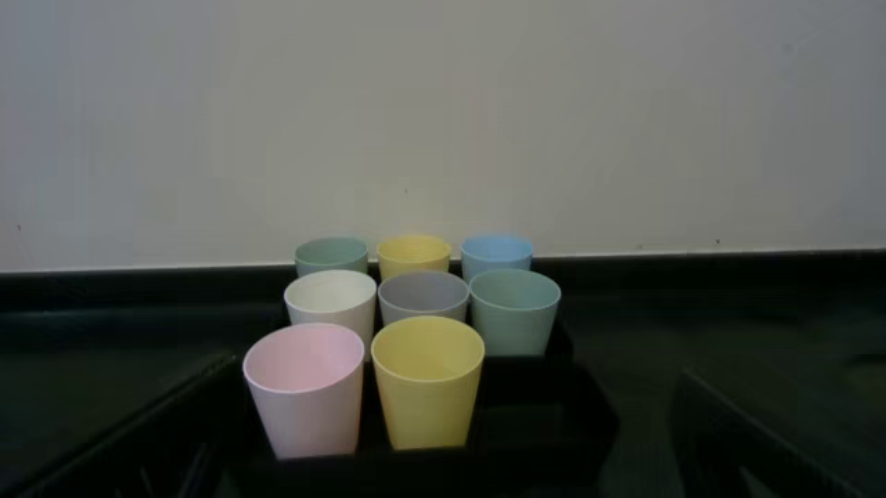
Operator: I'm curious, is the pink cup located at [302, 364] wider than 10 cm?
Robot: Nope.
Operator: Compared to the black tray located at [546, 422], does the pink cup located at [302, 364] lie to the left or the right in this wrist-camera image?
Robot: Left.
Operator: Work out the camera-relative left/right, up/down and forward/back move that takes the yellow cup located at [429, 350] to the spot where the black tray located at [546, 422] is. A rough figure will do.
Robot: Right: 9 cm / down: 6 cm / forward: 2 cm.
